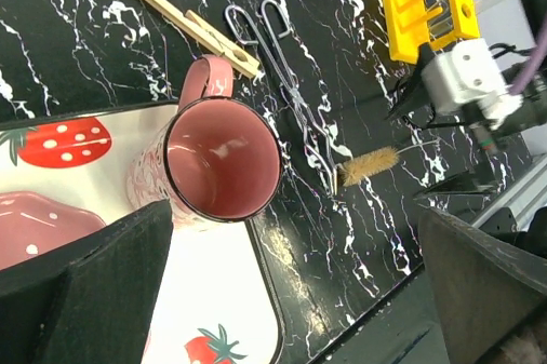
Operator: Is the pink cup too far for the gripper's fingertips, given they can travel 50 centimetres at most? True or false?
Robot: false
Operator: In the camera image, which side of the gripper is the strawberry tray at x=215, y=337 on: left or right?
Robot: left
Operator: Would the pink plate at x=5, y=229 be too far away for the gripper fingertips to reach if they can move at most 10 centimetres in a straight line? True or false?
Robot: true
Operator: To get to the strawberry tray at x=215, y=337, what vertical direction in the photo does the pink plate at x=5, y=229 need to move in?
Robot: down
